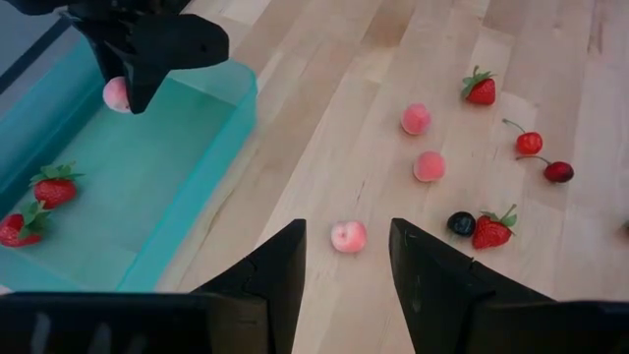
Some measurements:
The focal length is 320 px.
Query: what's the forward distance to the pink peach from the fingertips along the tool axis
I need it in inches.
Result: 6.4 in
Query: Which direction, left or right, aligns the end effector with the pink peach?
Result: right
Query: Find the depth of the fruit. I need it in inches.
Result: 11.4 in
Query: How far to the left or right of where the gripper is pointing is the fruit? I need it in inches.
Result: left: 7.7 in
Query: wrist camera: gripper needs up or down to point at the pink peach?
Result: down
